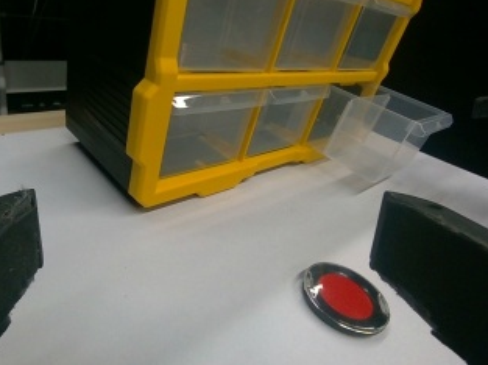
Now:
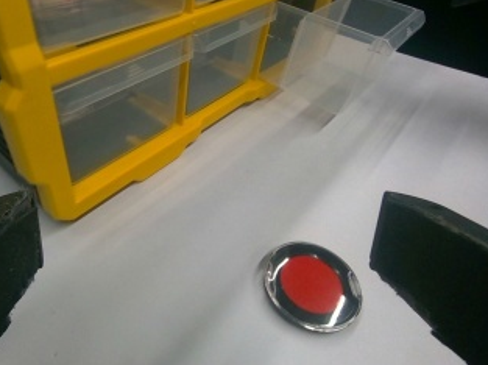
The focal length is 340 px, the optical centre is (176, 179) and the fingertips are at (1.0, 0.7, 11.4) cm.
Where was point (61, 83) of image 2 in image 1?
[180, 92]
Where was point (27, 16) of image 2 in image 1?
[178, 40]
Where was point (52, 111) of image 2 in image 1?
[168, 109]
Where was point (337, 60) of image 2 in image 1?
[373, 147]
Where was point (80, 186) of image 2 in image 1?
[160, 182]
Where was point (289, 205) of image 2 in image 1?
[326, 239]
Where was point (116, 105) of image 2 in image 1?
[190, 138]
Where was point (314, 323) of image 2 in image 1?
[347, 323]
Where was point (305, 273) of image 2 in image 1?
[340, 287]
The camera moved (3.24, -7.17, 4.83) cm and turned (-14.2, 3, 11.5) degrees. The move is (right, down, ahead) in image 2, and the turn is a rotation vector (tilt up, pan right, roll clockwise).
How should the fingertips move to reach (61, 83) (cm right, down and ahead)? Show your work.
In image 1: (180, 92)
Lens distortion: small
Corrected for the turn = (180, 92) rotated by (14.2, -3, -11.5) degrees = (133, -3)
Shift in y = -3 − 83 = -86 px
Pixels from centre = -3 − 179 = -182 px
Depth = (focal length × move down − pixels from centre × move ahead) ÷ shift = (340 × (-7.17) − (-182) × 4.83) ÷ (-86) = (-2437.8 − (-879.06)) ÷ (-86) = -1558.74 ÷ (-86) = 18.1 cm
Right of the camera = (x − centre x) × depth ÷ focal length = (61 − 176) × 18.1 ÷ 340 = -6.1 cm
Down from the camera = (y − centre y) × depth ÷ focal length = (83 − 179) × 18.1 ÷ 340 = -5.1 cm
From the fingertips = (right, down, depth) − fingertips = (-6.1, -5.1, 18.1) − (1.0, 0.7, 11.4) = (-7.1, -5.8, 6.7) cm
If I closed now, would that point be between the fingertips? no
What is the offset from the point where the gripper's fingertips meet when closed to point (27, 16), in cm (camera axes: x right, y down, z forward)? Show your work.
In image 1: (178, 40)
Lens distortion: small
Corrected for the turn = (178, 40) rotated by (14.2, -3, -11.5) degrees = (118, -67)
Shift in x = 118 − 27 = 91 px
Pixels from centre = 118 − 176 = -58 px
Depth = (focal length × move right − pixels from centre × move ahead) ÷ shift = (340 × 3.24 − (-58) × 4.83) ÷ 91 = (1101.6 − (-280.14)) ÷ 91 = 1381.74 ÷ 91 = 15.2 cm
Right of the camera = (x − centre x) × depth ÷ focal length = (27 − 176) × 15.2 ÷ 340 = -6.7 cm
Down from the camera = (y − centre y) × depth ÷ focal length = (16 − 179) × 15.2 ÷ 340 = -7.3 cm
From the fingertips = (right, down, depth) − fingertips = (-6.7, -7.3, 15.2) − (1.0, 0.7, 11.4) = (-7.7, -8.0, 3.8) cm
If I closed now, would that point be between the fingertips? no
